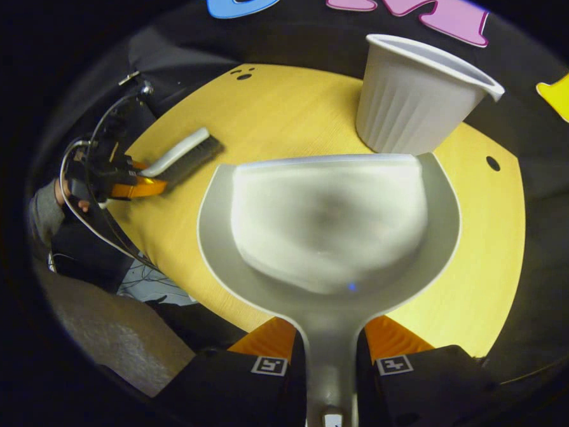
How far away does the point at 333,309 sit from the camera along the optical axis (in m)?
0.121

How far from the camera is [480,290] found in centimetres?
20.9

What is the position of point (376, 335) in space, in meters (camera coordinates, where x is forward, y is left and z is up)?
(0.086, -0.047, -0.078)

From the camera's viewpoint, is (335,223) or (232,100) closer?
(335,223)

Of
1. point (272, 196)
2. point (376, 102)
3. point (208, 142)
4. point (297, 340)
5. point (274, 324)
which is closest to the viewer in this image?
point (297, 340)

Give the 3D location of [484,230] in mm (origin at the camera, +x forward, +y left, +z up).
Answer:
(249, -382, -35)

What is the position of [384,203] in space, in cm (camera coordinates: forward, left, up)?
(15.4, -8.3, 1.0)

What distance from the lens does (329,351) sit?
0.281 ft

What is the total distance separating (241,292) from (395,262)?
117mm

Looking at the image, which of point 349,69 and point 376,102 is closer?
point 376,102

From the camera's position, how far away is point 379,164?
0.163 metres

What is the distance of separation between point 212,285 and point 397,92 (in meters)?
0.434

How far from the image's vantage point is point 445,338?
194 mm

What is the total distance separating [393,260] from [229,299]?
0.853 feet

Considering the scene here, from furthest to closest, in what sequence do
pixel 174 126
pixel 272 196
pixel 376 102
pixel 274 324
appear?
pixel 174 126
pixel 376 102
pixel 272 196
pixel 274 324

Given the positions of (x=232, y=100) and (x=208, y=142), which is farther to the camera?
(x=232, y=100)

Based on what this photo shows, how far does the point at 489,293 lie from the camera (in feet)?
0.655

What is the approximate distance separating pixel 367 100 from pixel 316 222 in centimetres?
26.5

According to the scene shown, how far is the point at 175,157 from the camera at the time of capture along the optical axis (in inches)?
13.00

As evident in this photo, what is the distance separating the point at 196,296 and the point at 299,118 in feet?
1.494

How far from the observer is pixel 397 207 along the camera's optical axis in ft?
0.491

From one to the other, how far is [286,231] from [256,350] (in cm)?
11.1

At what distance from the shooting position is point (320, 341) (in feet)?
0.306
